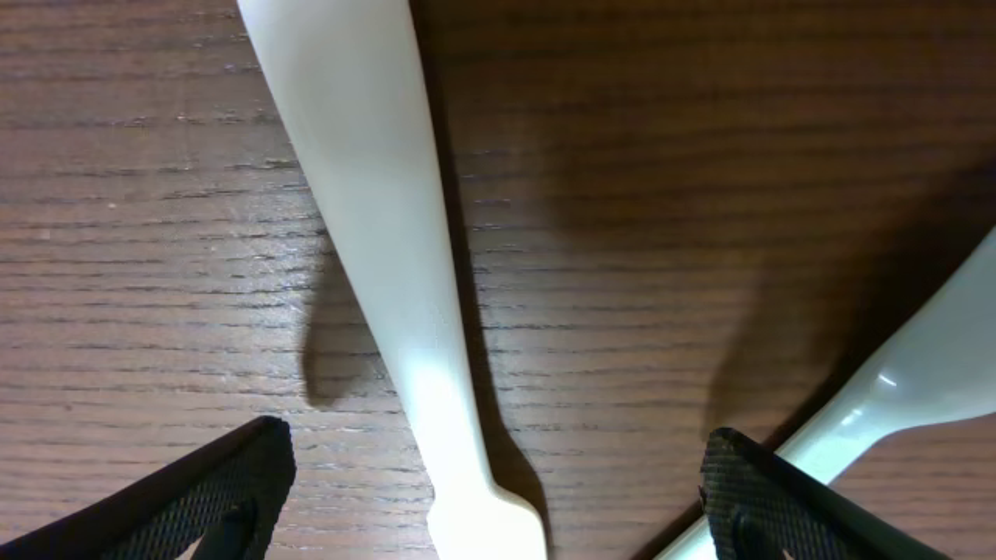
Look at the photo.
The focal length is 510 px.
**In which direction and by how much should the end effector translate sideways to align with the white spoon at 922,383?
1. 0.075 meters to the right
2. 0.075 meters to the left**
1

